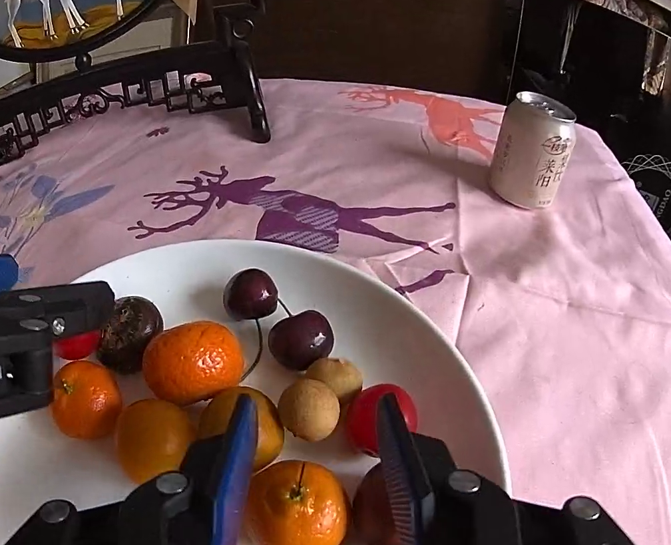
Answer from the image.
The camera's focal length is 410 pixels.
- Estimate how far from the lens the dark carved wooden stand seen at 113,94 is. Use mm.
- 381 mm.
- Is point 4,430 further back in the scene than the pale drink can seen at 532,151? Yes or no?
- No.
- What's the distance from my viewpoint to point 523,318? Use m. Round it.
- 0.23 m.
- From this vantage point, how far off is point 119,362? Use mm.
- 177 mm.
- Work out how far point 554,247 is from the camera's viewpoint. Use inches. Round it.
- 11 in.
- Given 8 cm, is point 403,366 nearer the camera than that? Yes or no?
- No.
